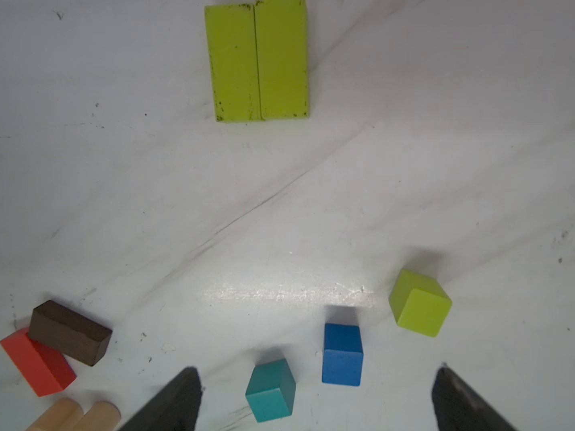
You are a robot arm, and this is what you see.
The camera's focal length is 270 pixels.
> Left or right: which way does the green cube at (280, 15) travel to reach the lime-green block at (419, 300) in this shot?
right
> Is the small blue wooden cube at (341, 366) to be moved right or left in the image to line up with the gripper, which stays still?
left
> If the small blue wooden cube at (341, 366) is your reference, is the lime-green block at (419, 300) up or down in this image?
up
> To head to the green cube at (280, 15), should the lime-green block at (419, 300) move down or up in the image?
up
